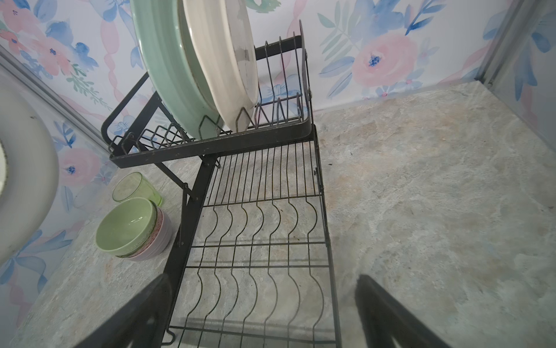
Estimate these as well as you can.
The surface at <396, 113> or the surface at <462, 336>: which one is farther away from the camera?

The surface at <396, 113>

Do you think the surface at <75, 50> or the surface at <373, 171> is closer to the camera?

The surface at <373, 171>

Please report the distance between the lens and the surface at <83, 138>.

Roughly 70.3 centimetres

